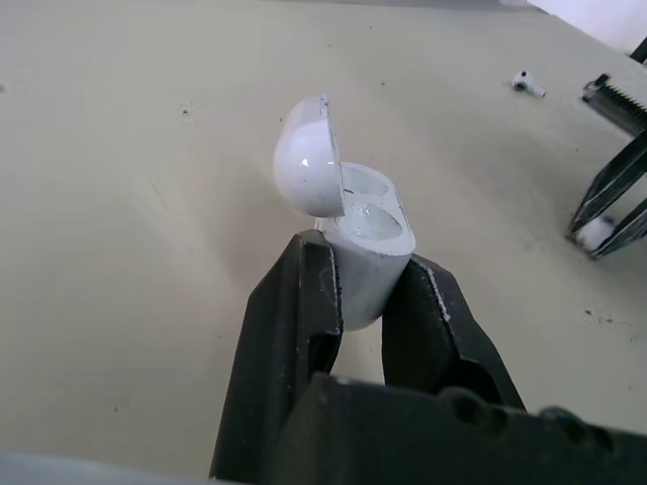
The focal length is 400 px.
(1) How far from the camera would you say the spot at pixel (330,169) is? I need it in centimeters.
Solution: 7.6
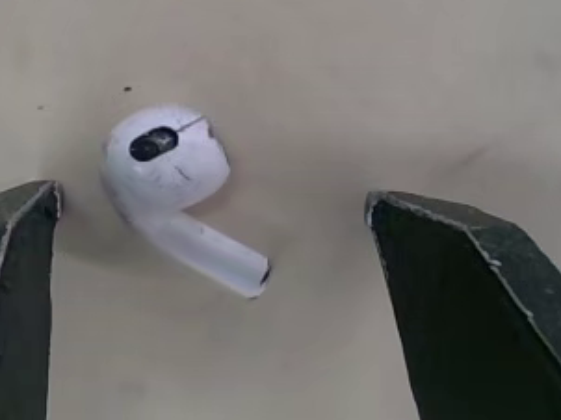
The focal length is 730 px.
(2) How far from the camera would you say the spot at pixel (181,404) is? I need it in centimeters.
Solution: 11.9
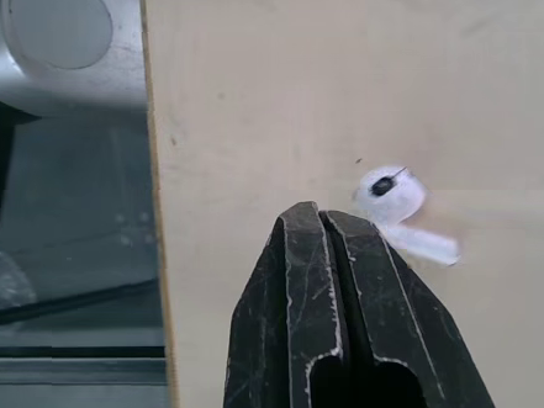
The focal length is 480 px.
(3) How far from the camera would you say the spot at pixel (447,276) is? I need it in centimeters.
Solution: 13.0
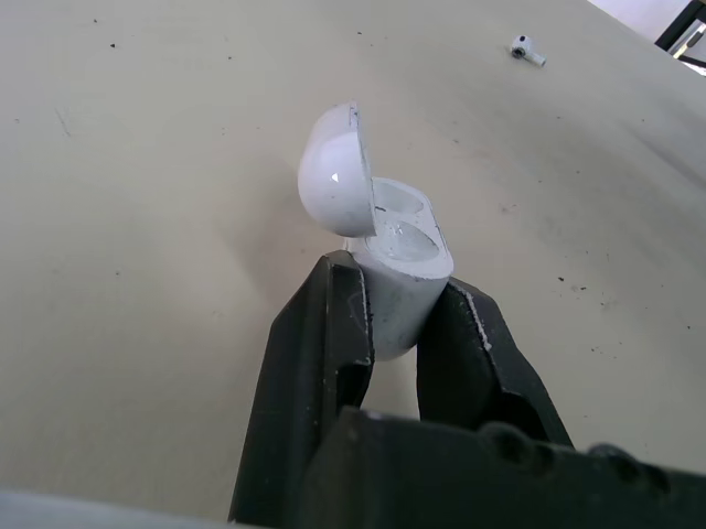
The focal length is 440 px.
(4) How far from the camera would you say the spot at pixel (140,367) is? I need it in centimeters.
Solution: 9.3
